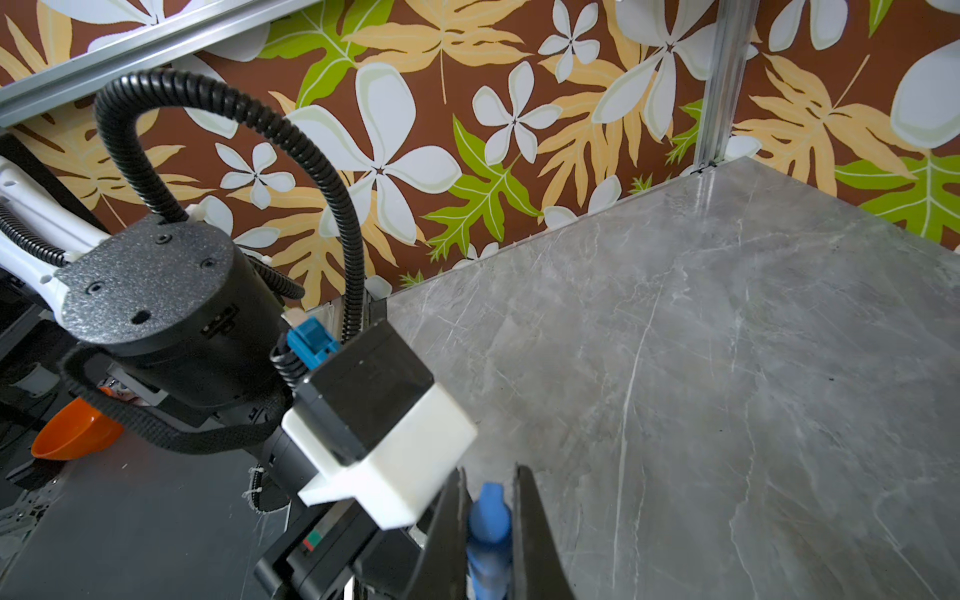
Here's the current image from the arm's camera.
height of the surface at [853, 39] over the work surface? 0.179 m
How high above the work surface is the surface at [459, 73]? 0.264 m
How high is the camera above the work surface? 0.375 m
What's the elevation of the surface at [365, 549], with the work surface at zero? 0.235 m
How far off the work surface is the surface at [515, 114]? 0.184 m
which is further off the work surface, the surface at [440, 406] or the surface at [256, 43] the surface at [256, 43]
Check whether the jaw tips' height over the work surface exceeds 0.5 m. no
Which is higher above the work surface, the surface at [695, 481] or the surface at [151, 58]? the surface at [151, 58]
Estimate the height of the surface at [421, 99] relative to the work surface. 0.252 m
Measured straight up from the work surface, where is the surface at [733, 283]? 0.000 m
